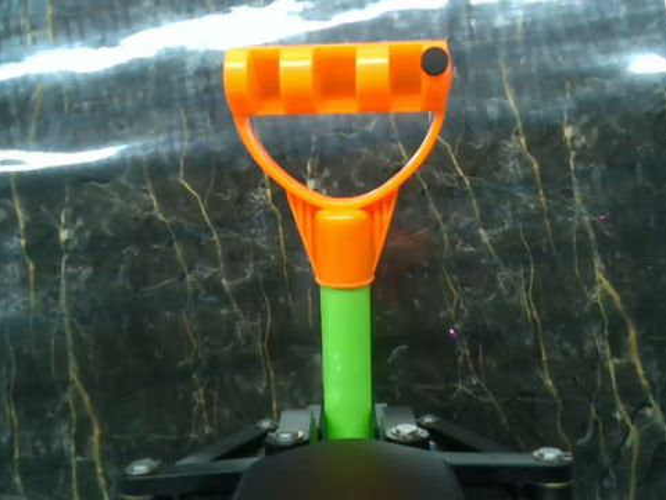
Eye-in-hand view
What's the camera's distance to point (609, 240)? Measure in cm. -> 33.4 centimetres
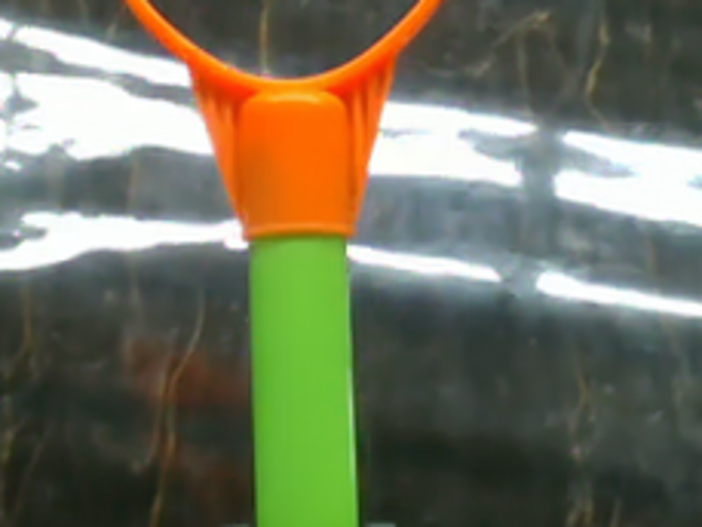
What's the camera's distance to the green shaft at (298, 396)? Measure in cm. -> 17.1 centimetres
